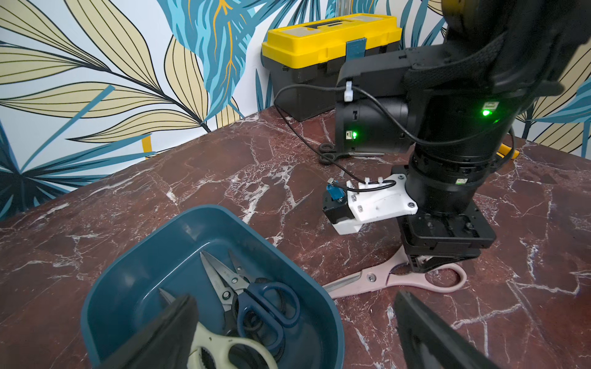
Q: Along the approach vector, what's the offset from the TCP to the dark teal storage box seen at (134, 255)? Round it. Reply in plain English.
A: It's 12 cm.
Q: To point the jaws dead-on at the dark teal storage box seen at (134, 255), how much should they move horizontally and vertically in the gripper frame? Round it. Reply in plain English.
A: Move 19 cm left and 9 cm down.
